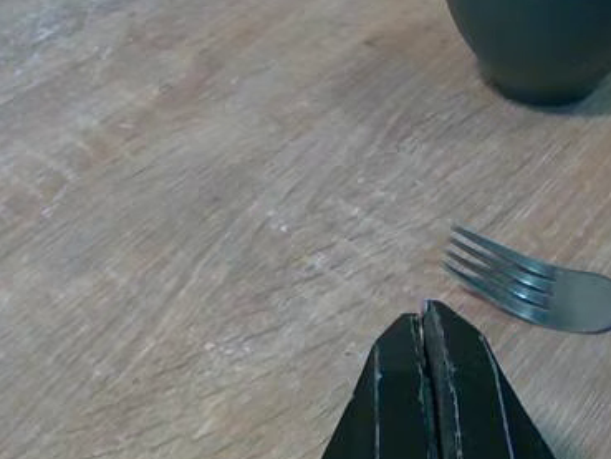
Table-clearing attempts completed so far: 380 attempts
**Tell me how far into the scene point (283, 393) sits, measured from the camera. Round it.**
19 centimetres

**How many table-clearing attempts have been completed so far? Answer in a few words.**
380 attempts

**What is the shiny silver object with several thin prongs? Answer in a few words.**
A fork

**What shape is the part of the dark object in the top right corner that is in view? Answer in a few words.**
Rounded, narrowing towards the base

**Estimate the distance from the camera to point (534, 280). Round it.**
20 centimetres

**Can you tell how far the tines at (497, 270) is from the camera? Round it.**
21 centimetres

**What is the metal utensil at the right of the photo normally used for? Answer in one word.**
Eating

